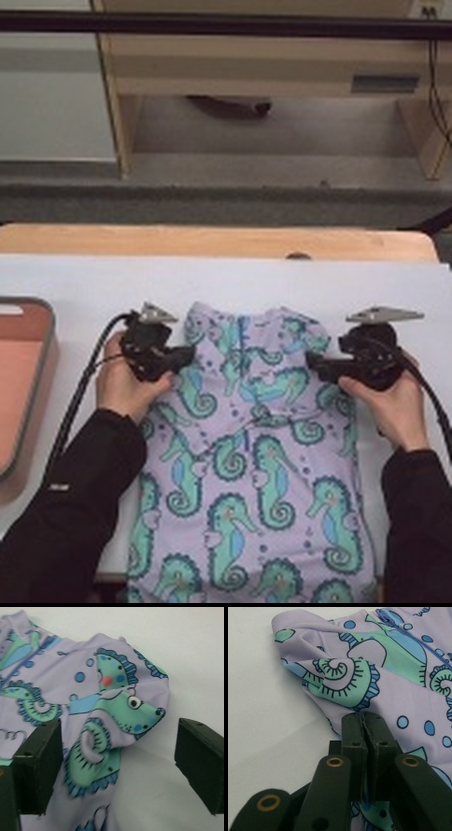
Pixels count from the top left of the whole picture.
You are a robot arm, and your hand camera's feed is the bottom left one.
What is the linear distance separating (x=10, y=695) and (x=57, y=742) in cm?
9.0

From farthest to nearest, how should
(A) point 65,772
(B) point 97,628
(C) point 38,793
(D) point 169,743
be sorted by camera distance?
(B) point 97,628
(D) point 169,743
(A) point 65,772
(C) point 38,793

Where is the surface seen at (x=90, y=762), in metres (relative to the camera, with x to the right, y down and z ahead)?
(-0.010, 0.020, 0.095)

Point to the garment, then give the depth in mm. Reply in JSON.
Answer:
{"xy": [45, 691], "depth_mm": 156}

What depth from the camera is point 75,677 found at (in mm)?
156

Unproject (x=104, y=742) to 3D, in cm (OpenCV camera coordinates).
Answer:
(-0.4, 1.2, 10.4)

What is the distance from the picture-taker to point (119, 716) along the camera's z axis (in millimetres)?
129

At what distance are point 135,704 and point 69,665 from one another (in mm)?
71

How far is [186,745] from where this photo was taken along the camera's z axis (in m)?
0.09

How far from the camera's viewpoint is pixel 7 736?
0.14 metres

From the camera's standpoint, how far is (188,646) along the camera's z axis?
0.611 feet

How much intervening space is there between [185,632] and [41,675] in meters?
0.14

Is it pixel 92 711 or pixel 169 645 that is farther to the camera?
pixel 169 645

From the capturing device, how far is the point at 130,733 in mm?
129

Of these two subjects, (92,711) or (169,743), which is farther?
(169,743)

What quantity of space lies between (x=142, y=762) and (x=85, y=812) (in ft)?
0.15

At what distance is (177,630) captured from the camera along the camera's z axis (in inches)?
7.86

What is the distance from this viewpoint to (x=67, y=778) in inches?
3.62
